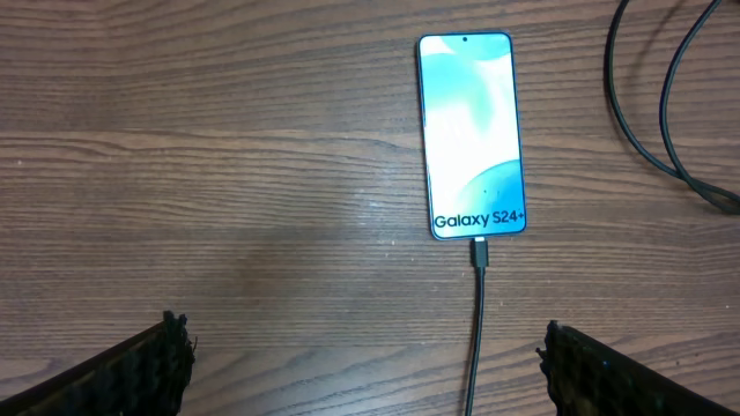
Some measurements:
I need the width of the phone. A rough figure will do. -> 3 in.
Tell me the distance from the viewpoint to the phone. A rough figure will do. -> 11 in.
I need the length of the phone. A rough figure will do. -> 6 in.
